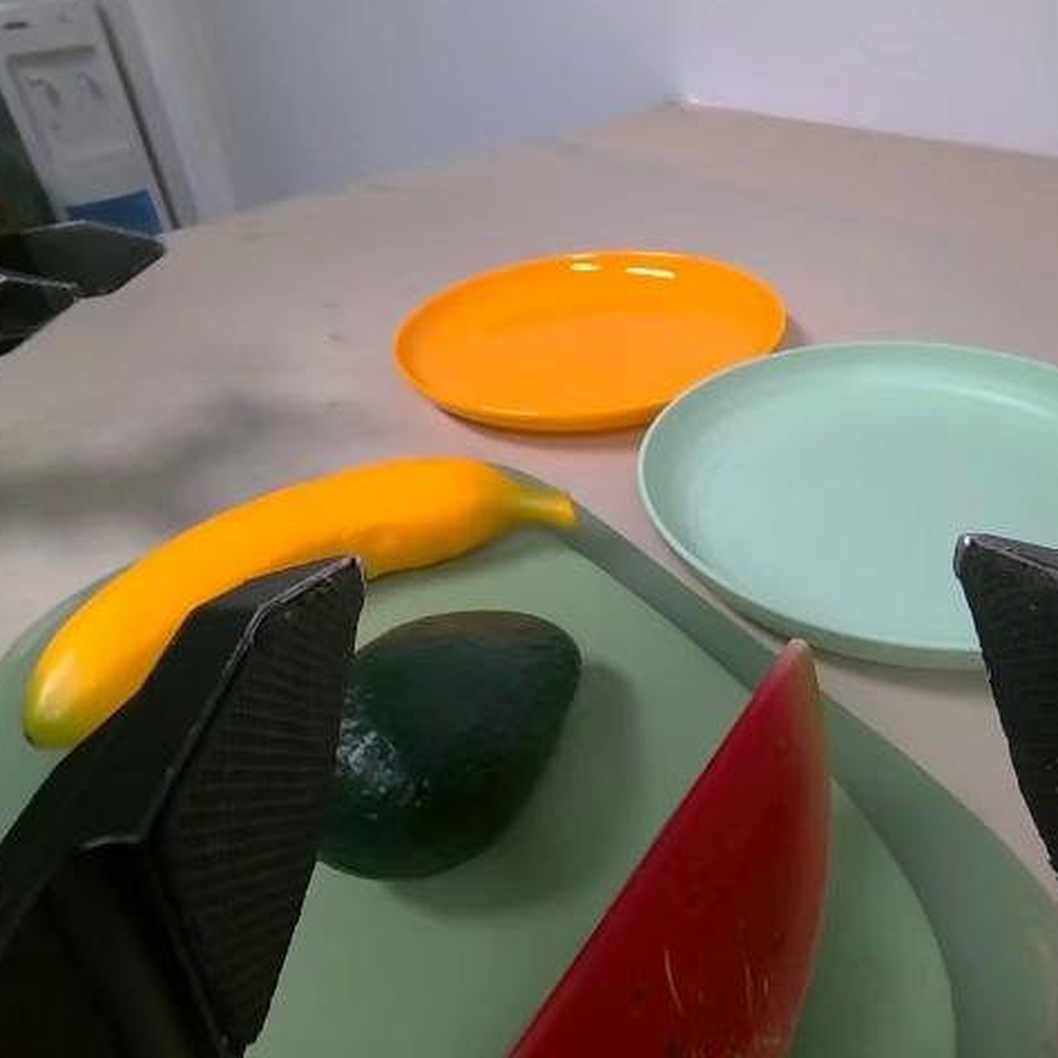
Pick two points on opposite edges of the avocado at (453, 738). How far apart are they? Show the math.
Real span ≈ 6.7 cm
Edges: (433, 873), (473, 613)
Span in pixels = √((473 - 433)² + (873 - 613)²) = 263 px
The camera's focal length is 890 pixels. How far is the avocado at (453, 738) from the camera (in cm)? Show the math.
Distance = focal length × real span / span in pixels = 890 × 6.7 / 263 = 22.7 cm
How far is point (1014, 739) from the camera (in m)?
0.09
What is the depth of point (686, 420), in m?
0.37
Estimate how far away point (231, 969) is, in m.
0.07
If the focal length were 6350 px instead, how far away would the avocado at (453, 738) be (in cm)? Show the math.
Distance = focal length × real span / span in pixels = 6350 × 6.7 / 263 = 161.8 cm
